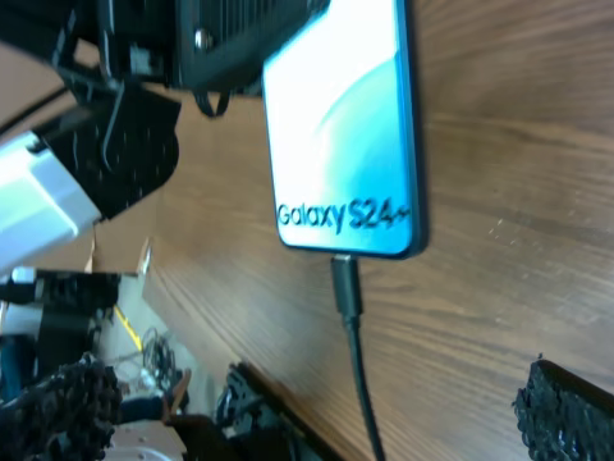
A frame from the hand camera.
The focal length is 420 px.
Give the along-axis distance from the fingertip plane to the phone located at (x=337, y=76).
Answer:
The phone located at (x=337, y=76) is 6.3 cm ahead.
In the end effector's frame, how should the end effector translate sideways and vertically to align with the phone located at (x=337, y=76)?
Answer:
Move the gripper 0.3 cm right and 6.1 cm up.
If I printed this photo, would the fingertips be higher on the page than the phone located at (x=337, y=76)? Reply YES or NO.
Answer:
NO.
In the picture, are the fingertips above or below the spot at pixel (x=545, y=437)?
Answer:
In the picture, the fingertips are above the spot at pixel (x=545, y=437).
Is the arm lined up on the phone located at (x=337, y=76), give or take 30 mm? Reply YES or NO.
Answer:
NO
